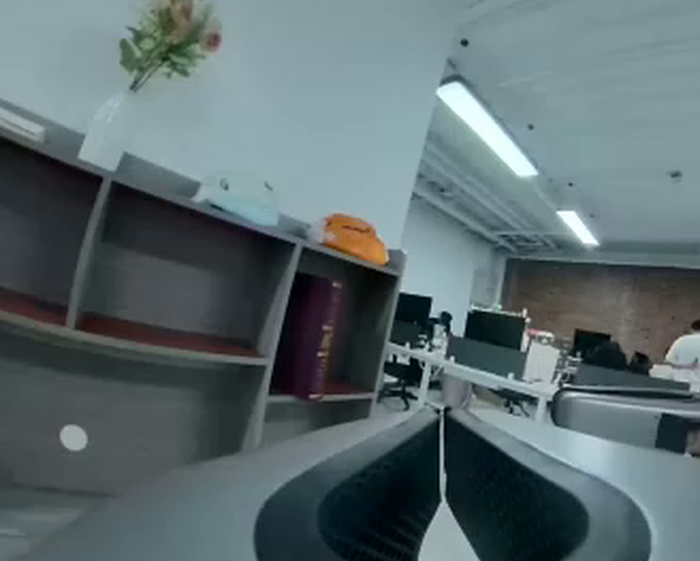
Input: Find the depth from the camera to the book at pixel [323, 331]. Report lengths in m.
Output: Around 0.594m.
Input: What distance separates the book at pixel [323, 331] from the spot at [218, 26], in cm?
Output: They're about 53.2cm apart.
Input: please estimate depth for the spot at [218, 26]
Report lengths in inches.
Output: Its depth is about 16.5in.
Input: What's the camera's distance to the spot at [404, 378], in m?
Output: I'd say 3.632m.
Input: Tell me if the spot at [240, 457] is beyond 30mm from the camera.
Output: yes
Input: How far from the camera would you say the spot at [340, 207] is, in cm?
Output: Around 77.8cm.
